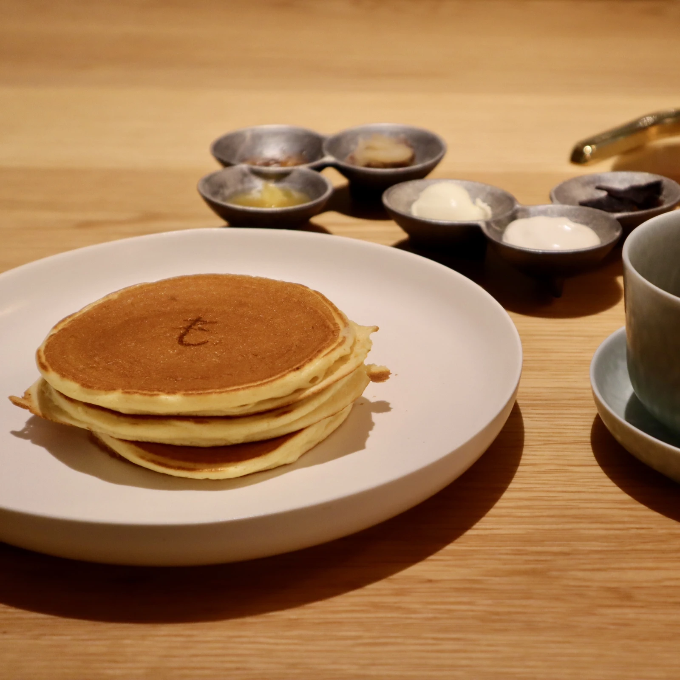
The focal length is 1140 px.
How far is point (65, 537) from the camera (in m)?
0.43
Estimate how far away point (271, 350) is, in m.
0.50
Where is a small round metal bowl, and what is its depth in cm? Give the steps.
Location: (556, 258)
Endpoints: (493, 245), (619, 236)
Apparent span = sqrt((619 - 493)^2 + (245 - 236)^2) = 126 px
True span: about 7.0 cm
Distance = focal length * true span / apparent span = 1140 * 7.0 / 126 = 63.3 cm
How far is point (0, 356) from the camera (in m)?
0.55
